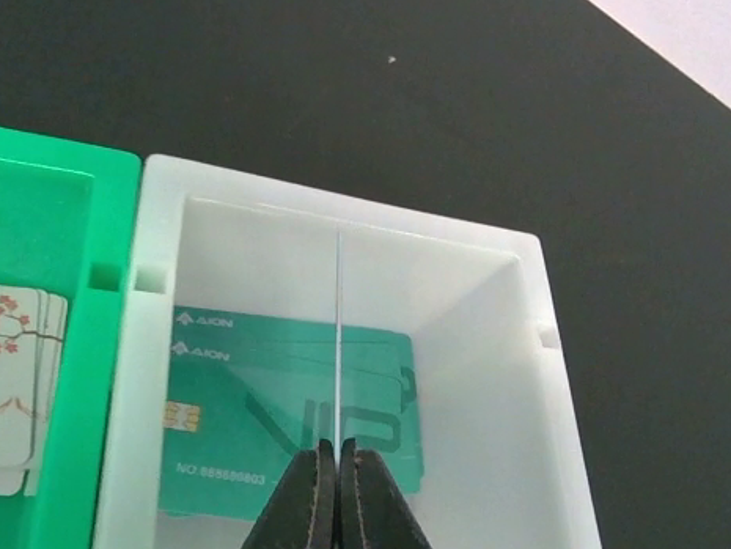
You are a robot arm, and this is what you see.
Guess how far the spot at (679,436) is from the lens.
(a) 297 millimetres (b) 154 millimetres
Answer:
a
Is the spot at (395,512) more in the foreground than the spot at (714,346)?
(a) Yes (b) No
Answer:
a
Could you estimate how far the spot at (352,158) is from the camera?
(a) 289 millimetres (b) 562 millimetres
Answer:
a
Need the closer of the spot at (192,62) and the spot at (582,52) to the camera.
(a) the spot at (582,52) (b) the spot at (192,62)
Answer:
b
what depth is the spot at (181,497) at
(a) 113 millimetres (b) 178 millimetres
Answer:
b
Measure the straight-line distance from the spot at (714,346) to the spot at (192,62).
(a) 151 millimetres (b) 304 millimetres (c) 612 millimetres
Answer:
b
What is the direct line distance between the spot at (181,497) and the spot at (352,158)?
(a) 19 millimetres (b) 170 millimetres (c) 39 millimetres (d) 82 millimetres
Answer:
b
